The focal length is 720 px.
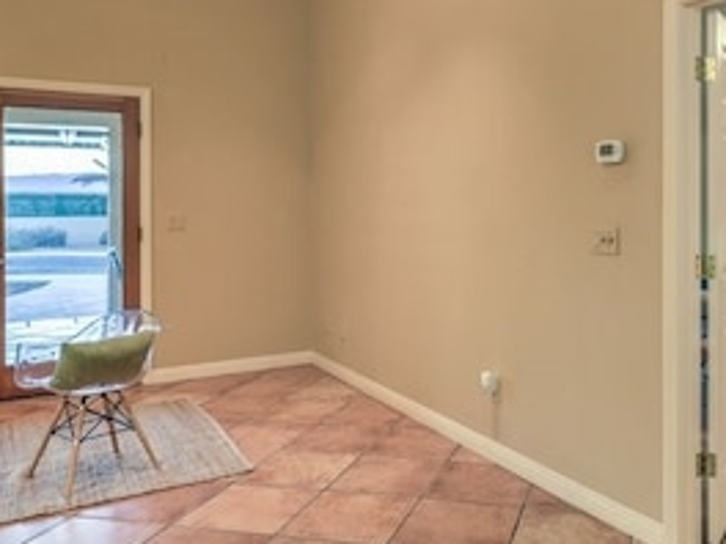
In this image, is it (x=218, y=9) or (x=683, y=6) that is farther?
(x=218, y=9)

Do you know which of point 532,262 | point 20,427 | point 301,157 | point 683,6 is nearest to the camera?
point 683,6

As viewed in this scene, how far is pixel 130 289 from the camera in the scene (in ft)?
19.0

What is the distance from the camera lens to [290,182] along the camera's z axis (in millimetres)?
6168

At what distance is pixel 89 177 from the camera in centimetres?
567

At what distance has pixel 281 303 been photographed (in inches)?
245

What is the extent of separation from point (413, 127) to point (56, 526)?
2.72m

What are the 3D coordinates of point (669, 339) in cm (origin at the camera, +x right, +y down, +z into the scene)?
(121, 27, 269)

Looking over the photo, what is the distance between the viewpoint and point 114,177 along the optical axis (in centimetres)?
572

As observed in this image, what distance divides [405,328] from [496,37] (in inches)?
78.2

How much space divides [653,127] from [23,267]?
14.9ft

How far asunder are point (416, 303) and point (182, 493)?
5.42ft

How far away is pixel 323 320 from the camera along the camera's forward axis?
20.0 ft

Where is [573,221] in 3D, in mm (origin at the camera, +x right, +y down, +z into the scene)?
(976, -235, 3169)

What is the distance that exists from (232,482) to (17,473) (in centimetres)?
111

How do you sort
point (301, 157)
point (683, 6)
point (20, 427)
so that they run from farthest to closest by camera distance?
point (301, 157)
point (20, 427)
point (683, 6)

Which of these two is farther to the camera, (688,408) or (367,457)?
(367,457)

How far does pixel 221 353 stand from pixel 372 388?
1.46 metres

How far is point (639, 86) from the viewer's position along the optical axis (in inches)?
108

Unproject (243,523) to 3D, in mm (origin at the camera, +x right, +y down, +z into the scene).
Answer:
(-473, 1071, 3402)

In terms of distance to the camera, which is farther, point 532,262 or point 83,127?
point 83,127

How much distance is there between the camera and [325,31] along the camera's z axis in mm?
5715

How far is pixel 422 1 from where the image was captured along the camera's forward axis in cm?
425
